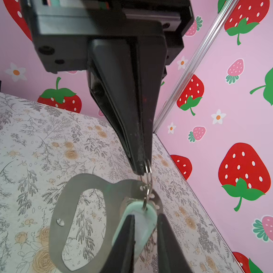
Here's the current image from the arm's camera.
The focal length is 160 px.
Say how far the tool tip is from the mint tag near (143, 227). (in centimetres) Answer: about 0.6 centimetres
